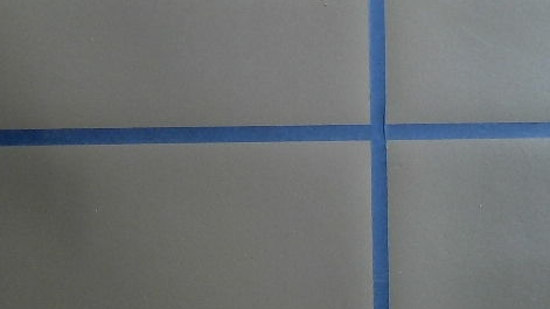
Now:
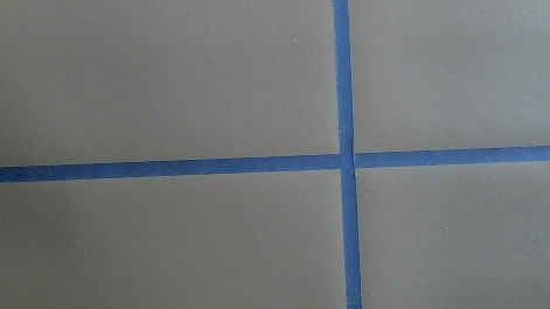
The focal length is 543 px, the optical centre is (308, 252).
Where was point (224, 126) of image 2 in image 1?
[250, 92]
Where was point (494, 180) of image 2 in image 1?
[531, 156]
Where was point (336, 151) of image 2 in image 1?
[367, 121]
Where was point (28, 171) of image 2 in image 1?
[44, 135]
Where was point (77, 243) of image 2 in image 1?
[94, 211]
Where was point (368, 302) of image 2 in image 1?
[395, 280]
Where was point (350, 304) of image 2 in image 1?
[377, 282]
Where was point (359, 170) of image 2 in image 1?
[390, 142]
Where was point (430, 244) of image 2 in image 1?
[462, 221]
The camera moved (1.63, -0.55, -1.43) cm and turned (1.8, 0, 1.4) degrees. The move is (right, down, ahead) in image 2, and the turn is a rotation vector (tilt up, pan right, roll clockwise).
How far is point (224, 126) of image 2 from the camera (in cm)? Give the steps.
Match in image 1: (250, 92)
Lens distortion: small
Without the rotation = (250, 92) rotated by (-1.8, 0, -1.4) degrees = (247, 112)
Parallax in x = 247 - 224 = 23 px
Pixels from centre = 247 - 308 = -61 px
Depth = (focal length * move right - pixels from centre * move ahead) / parallax = (543 * 1.63 - (-61) * (-1.43)) / 23 = (885.09 - 87.23) / 23 = 797.86 / 23 = 34.7 cm
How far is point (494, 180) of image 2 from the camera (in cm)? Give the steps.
Match in image 1: (531, 156)
Lens distortion: small
Without the rotation = (531, 156) rotated by (-1.8, 0, -1.4) degrees = (528, 168)
Parallax in x = 528 - 494 = 34 px
Pixels from centre = 528 - 308 = 220 px
Depth = (focal length * move right - pixels from centre * move ahead) / parallax = (543 * 1.63 - 220 * (-1.43)) / 34 = (885.09 - (-314.6)) / 34 = 1199.69 / 34 = 35.3 cm
